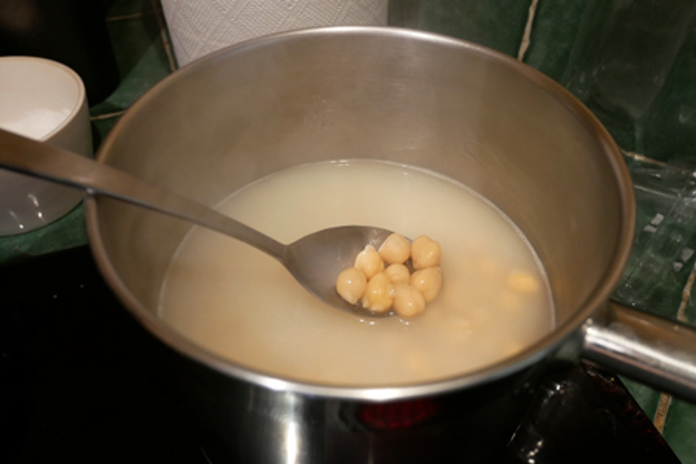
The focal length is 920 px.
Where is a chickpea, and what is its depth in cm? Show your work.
Location: (378, 293)
Endpoints: (375, 311), (382, 272)
Size in pixels = √((382 − 375)² + (311 − 272)²) = 40 px
Real size ≈ 1.4 cm
Depth = focal length × real size ÷ size in pixels = 920 × 1.4 ÷ 40 = 32.2 cm
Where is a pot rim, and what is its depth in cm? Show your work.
Location: (415, 388)
Endpoints: (90, 245), (633, 231)
Size in pixels = √((633 − 90)² + (245 − 231)²) = 543 px
Real size ≈ 14.2 cm
Depth = focal length × real size ÷ size in pixels = 920 × 14.2 ÷ 543 = 24.1 cm
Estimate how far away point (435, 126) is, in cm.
36.7
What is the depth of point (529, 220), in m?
0.361
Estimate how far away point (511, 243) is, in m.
0.367
